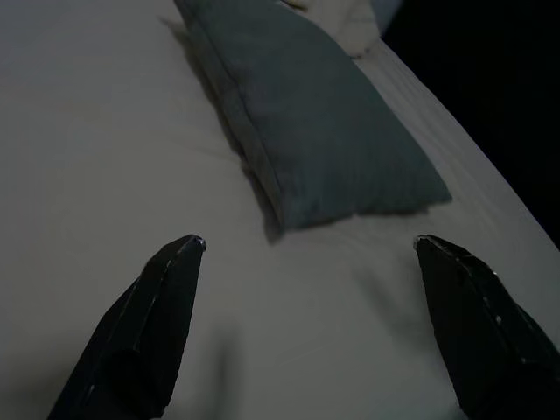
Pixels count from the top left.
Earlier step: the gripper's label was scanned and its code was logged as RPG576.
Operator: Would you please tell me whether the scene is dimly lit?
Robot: Yes, it is dimly lit.
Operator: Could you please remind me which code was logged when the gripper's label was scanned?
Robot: The code logged from the gripper's label was RPG576.
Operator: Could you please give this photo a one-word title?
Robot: Cushion
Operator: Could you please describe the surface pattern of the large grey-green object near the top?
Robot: It looks plain, with a seam running along its edge.
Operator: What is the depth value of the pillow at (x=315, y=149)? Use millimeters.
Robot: 353 millimeters
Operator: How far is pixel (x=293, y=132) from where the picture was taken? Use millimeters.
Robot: 359 millimeters
